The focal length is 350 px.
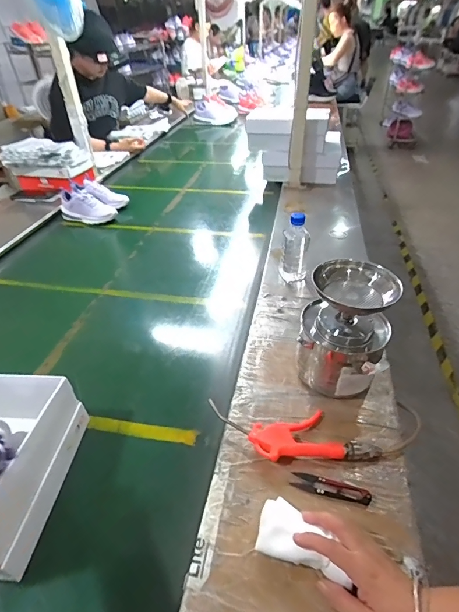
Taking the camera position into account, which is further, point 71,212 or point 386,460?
point 71,212

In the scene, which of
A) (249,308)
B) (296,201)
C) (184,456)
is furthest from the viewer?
(296,201)

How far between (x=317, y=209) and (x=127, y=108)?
166.1 centimetres

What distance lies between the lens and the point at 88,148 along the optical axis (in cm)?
149.4

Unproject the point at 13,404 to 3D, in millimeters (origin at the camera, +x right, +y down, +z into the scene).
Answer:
(-361, 164, 588)

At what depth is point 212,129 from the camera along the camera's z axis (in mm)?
2514

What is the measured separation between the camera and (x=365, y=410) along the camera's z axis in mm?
576

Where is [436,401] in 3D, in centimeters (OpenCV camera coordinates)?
(85.7, 39.4, 145.9)

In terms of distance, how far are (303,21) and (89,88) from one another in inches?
50.03

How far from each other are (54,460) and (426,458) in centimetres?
125.6

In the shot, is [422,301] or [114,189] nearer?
[114,189]

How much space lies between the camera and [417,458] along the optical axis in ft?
4.10

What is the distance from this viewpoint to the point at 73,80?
4.405ft

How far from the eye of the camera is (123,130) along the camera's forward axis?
2.33 metres

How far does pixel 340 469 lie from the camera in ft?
1.64

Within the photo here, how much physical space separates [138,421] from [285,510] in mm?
284

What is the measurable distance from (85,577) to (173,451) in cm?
18.5

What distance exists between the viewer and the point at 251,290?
2.946 ft

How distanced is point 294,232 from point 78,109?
1.14 meters

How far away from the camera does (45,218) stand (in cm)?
133.4

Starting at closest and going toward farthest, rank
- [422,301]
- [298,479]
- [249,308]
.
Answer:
1. [298,479]
2. [249,308]
3. [422,301]

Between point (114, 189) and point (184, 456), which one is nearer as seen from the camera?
point (184, 456)

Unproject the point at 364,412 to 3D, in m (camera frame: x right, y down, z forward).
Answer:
(0.220, 0.173, 0.574)
